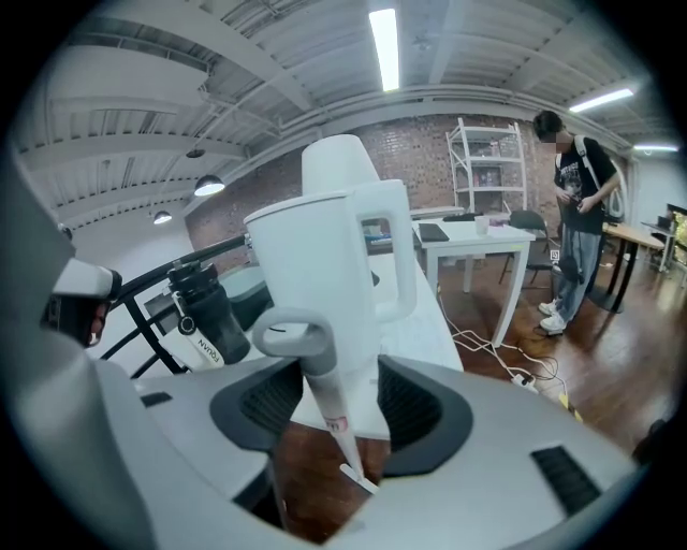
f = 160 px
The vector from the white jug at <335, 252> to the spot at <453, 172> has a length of 319.6 cm.
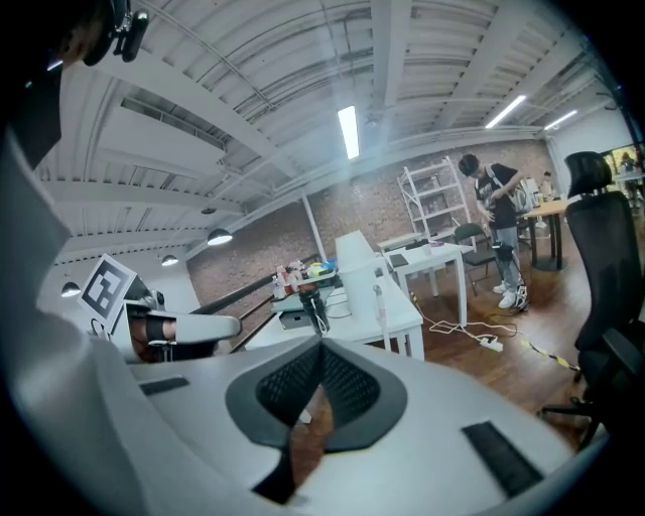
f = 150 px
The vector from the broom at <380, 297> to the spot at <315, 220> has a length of 321.8 cm.
